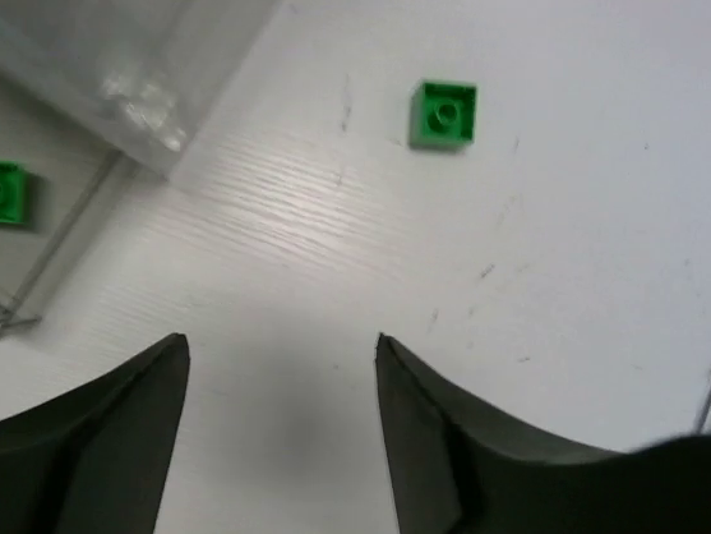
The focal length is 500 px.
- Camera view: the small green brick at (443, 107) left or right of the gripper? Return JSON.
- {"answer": "right"}
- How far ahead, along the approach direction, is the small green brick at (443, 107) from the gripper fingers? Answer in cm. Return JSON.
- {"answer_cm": 17.7}
